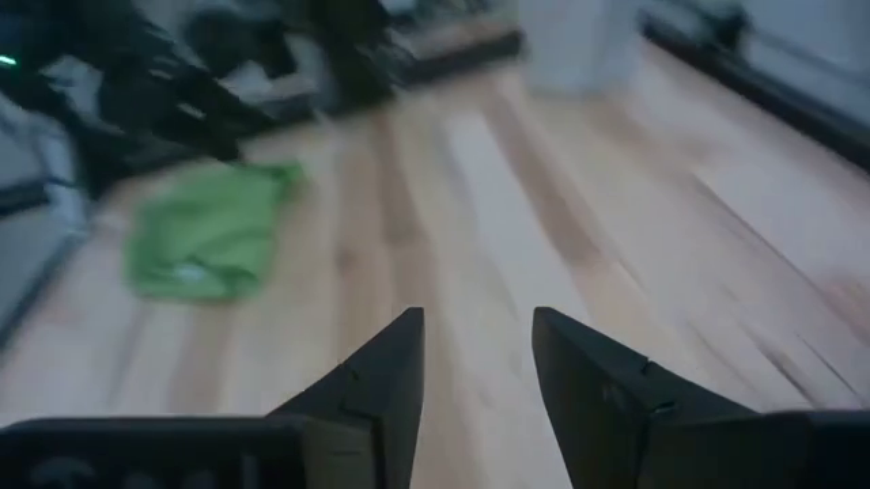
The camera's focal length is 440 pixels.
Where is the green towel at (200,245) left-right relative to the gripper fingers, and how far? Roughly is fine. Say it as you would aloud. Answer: Twenty-three centimetres to the left.
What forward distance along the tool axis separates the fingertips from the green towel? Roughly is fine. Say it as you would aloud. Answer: Twenty-eight centimetres.
